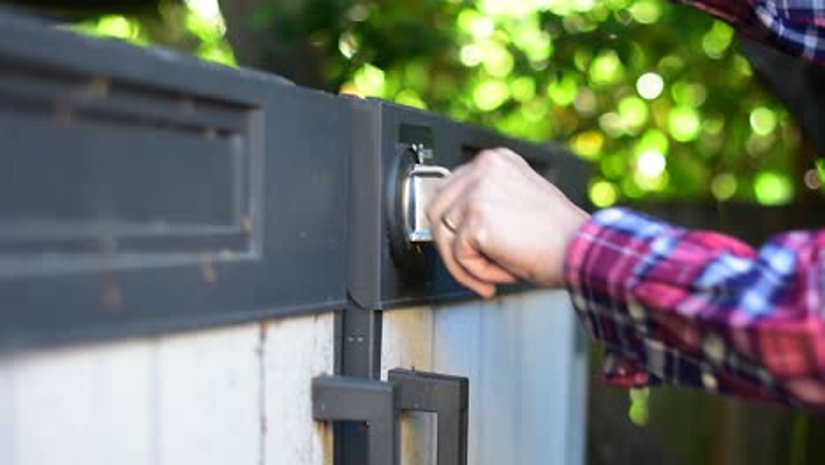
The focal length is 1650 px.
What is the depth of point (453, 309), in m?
1.407
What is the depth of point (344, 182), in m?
1.161
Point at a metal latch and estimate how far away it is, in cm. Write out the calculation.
Location: (420, 194)
Opposite edges: (413, 242), (427, 148)
Size in the image = sqrt((427 - 413)**2 + (242 - 148)**2) = 95 px
True size ~ 7.0 cm
Depth = focal length * true size / size in the image = 1650 * 7.0 / 95 = 121.6 cm
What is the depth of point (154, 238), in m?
0.927
